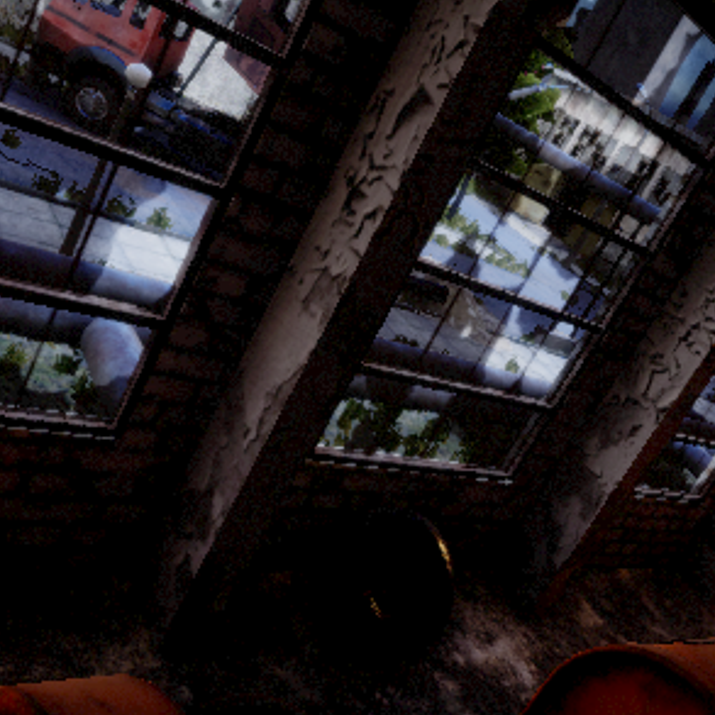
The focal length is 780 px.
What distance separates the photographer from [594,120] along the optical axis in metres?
51.6

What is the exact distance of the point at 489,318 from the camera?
76.8 ft

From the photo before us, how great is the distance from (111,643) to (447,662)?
3.26m

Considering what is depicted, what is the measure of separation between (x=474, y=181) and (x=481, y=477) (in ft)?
173

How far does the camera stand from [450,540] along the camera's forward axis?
9003 mm

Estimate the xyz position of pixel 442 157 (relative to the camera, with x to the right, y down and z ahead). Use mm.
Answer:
(613, -1333, 5199)

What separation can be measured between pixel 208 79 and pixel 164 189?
446 inches

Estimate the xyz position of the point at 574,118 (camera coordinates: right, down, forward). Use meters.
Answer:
(15.66, -16.90, 53.39)

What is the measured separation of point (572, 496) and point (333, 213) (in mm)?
4983

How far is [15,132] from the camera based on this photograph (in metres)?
17.9

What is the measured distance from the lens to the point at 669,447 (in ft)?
53.8

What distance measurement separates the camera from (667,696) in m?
5.43

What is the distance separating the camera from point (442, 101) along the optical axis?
498 cm

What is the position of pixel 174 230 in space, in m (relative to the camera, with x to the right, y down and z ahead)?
(-3.55, -2.61, 17.12)

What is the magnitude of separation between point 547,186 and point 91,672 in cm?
5137

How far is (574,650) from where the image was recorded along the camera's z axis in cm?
904

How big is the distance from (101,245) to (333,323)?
33.1ft

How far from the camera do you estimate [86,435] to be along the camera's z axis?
246 inches
